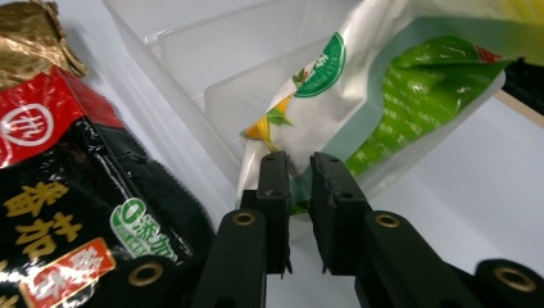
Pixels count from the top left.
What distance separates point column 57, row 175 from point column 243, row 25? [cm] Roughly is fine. The distance is about 15 centimetres.
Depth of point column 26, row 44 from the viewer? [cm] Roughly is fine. Roughly 19 centimetres from the viewpoint.
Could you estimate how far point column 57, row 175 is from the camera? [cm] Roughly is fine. Roughly 15 centimetres from the viewpoint.
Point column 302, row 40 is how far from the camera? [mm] Around 257 millimetres.
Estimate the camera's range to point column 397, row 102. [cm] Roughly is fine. 12 centimetres, roughly.
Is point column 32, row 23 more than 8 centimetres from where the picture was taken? Yes.
